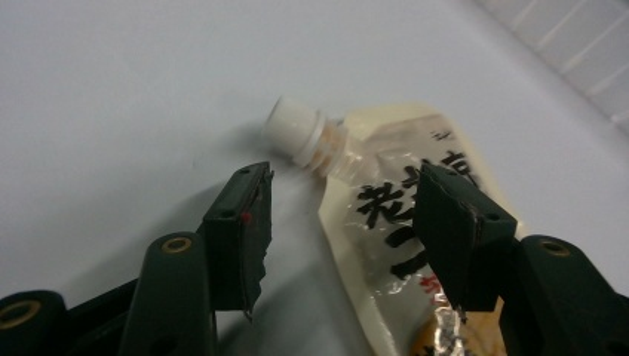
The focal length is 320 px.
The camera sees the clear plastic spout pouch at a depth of 121 millimeters.
